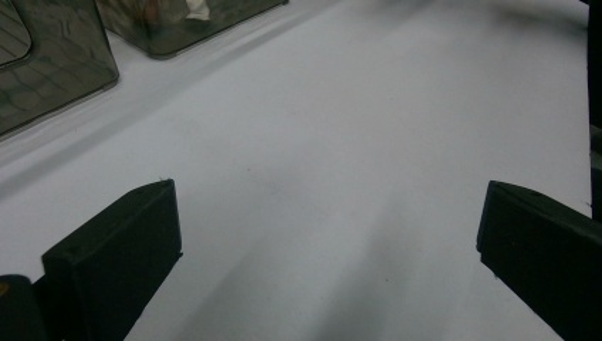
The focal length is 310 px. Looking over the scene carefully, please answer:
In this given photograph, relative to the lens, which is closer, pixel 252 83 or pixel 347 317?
pixel 347 317

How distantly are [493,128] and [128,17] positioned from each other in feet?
0.810

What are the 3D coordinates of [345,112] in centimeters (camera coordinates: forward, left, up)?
(19.5, -2.9, 3.6)

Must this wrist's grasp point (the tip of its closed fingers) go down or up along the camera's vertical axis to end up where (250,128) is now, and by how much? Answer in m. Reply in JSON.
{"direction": "up", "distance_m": 0.030}

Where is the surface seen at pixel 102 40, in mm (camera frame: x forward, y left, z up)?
(158, 102, 67)

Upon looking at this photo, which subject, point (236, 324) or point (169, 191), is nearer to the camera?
point (169, 191)

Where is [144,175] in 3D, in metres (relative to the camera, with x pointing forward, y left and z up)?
(0.143, 0.073, -0.003)

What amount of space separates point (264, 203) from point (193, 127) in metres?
0.062

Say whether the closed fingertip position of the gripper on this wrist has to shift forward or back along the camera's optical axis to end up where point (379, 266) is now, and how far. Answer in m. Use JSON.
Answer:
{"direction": "forward", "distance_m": 0.021}

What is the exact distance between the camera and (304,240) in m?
0.135

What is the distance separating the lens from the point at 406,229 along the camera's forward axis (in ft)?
0.483

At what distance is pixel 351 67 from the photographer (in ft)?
0.753

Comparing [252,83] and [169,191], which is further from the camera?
[252,83]

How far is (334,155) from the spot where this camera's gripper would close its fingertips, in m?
0.060

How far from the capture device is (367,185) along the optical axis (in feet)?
0.527

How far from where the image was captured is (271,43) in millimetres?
233

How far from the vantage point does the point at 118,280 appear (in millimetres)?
63

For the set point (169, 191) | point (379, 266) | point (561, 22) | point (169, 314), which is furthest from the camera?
point (561, 22)

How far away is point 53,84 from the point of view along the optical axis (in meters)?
0.147

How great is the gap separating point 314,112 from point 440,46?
0.545 ft

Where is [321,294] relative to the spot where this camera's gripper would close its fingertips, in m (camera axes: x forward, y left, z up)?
(0.009, 0.002, -0.043)

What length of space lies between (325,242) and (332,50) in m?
0.163

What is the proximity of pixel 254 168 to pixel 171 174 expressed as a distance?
0.131ft

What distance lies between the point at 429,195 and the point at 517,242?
0.093m

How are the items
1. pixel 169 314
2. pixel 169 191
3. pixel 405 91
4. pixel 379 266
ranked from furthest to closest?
1. pixel 405 91
2. pixel 379 266
3. pixel 169 314
4. pixel 169 191

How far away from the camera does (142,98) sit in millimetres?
174

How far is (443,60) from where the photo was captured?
0.261 metres
